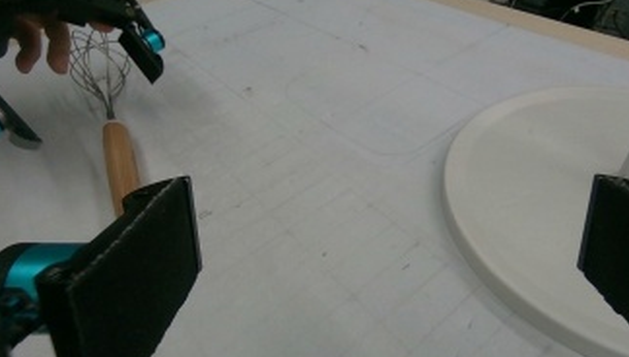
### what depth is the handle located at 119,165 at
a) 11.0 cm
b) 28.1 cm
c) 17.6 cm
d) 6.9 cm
b) 28.1 cm

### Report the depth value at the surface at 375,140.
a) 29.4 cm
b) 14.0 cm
a) 29.4 cm

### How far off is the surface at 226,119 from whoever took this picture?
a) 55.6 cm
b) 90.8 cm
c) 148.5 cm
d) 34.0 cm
d) 34.0 cm

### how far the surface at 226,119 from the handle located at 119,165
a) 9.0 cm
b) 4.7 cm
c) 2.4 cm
a) 9.0 cm

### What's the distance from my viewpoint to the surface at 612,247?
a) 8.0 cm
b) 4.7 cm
a) 8.0 cm

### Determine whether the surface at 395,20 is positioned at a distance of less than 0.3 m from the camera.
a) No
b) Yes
a) No

